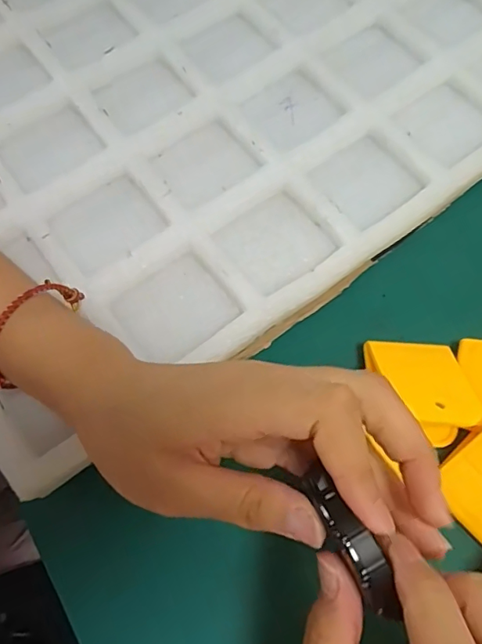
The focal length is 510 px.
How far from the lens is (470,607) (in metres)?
0.15

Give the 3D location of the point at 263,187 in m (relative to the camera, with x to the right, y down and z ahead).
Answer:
(0.013, -0.080, 0.306)

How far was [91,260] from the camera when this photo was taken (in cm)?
28.2

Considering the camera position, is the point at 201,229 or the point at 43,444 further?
the point at 201,229

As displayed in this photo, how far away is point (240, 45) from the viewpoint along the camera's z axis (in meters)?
0.34

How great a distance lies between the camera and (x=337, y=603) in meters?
0.17

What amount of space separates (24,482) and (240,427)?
5.07 inches

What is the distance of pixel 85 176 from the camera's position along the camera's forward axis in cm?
30.6

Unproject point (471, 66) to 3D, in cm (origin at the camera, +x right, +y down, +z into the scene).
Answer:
(15.1, -16.7, 34.1)

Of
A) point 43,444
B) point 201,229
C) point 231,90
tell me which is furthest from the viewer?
point 231,90

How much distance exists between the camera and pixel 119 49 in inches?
13.44

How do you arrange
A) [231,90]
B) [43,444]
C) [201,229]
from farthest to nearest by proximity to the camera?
[231,90]
[201,229]
[43,444]

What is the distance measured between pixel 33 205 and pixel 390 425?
235mm

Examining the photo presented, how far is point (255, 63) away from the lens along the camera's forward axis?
0.34 meters

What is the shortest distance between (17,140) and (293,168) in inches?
6.76

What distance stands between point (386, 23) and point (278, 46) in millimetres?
77

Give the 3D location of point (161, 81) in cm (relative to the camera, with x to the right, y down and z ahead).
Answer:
(-5.2, -15.7, 33.4)

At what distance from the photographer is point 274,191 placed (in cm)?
30.8

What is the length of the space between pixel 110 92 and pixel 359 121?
0.531 ft

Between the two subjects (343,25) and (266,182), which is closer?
(266,182)

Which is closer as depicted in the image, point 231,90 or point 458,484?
point 458,484

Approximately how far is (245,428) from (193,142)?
215 mm

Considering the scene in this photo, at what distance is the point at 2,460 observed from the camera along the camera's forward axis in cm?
24.3
